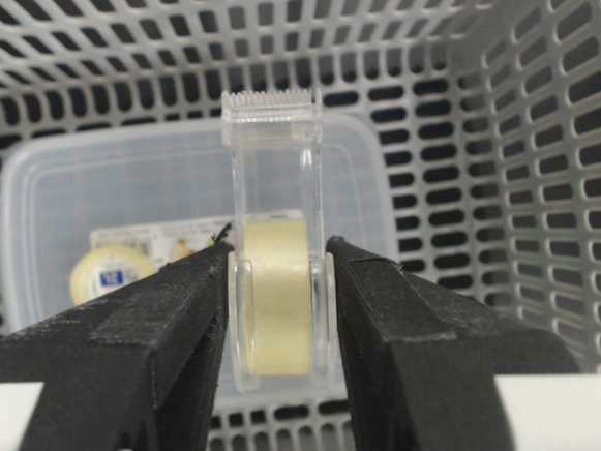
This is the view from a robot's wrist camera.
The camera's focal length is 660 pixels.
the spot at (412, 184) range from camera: 43.3 centimetres
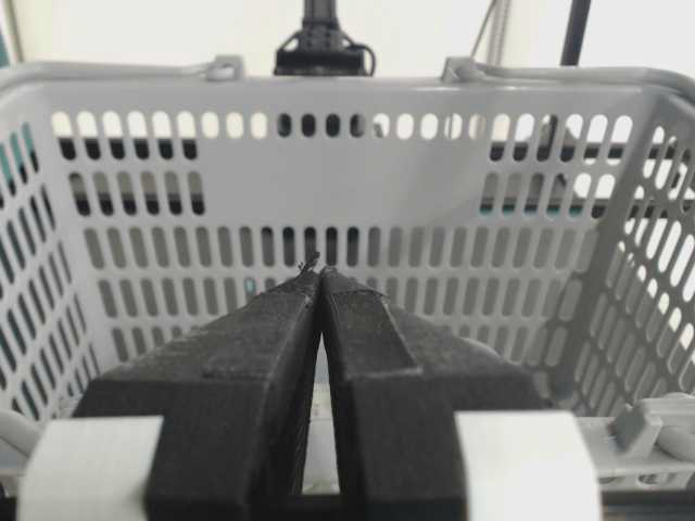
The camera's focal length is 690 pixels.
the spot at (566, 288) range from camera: 52.7 centimetres
